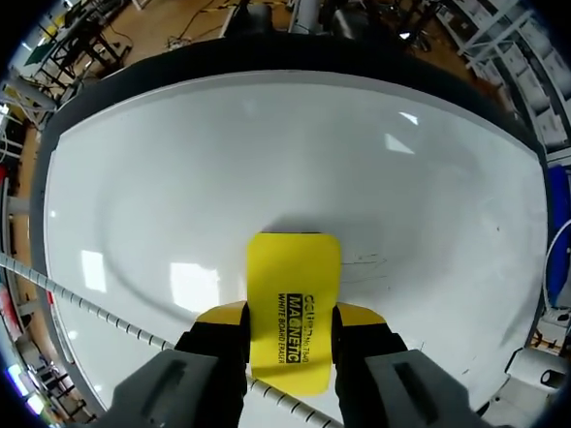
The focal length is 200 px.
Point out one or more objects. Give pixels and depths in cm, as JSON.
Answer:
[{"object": "whiteboard", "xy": [267, 143], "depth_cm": 13.3}, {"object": "eraser", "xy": [292, 304], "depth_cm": 9.2}]

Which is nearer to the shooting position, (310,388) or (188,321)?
(310,388)

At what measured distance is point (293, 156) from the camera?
5.24 inches

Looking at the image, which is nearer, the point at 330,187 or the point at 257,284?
the point at 257,284

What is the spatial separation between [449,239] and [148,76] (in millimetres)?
322

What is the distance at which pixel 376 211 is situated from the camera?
0.132 m

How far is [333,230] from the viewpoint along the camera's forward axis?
0.429ft

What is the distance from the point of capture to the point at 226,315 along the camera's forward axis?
82 millimetres

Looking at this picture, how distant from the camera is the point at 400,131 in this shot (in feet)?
0.447

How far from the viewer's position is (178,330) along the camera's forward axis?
0.124 m

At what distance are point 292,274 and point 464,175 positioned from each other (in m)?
0.184

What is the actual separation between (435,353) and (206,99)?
0.313m

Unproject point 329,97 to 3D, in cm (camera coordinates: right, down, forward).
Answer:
(3.3, -9.0, 13.6)

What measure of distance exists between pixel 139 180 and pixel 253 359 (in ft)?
0.489

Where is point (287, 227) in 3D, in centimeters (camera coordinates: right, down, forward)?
(0.1, 0.8, 13.0)

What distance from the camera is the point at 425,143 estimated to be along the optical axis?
0.136 m

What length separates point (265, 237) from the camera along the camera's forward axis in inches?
3.91
